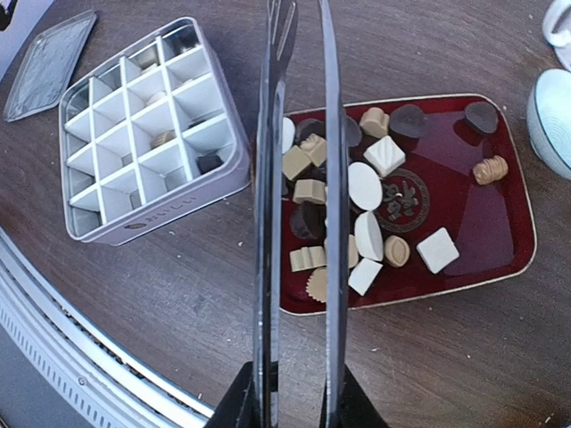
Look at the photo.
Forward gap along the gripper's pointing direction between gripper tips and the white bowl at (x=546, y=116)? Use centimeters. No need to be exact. Roughly 14 centimeters
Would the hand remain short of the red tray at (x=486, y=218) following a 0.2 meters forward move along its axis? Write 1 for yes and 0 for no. 0
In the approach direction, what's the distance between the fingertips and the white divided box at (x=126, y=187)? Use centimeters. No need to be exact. Roughly 18 centimeters
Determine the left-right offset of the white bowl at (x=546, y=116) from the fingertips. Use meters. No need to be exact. Right by 0.21 meters
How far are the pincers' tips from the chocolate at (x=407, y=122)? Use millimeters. Roughly 218 millimeters
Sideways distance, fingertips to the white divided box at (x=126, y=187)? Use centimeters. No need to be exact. Left by 16 centimeters
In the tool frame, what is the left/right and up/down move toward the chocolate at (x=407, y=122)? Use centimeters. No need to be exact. Right by 10 centimeters / up by 6 centimeters
